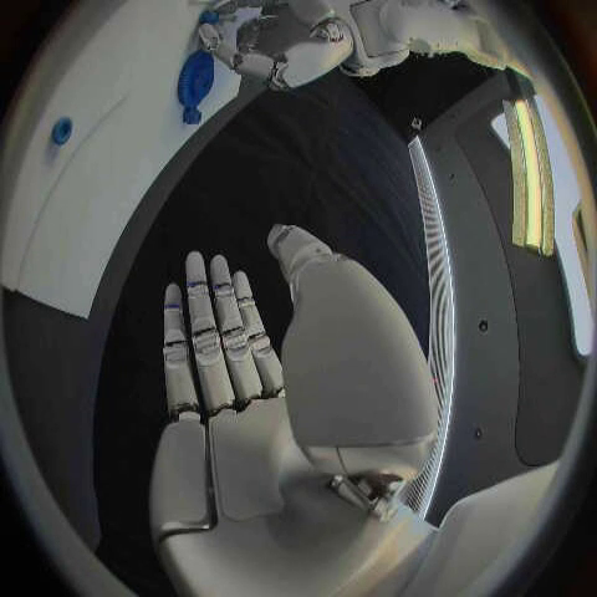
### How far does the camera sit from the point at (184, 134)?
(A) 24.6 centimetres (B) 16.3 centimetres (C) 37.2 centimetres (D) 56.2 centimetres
(B) 16.3 centimetres

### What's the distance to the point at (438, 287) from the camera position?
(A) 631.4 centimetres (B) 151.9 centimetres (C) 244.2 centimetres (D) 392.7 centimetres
(B) 151.9 centimetres

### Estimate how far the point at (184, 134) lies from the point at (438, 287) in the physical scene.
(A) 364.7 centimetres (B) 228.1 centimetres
(B) 228.1 centimetres

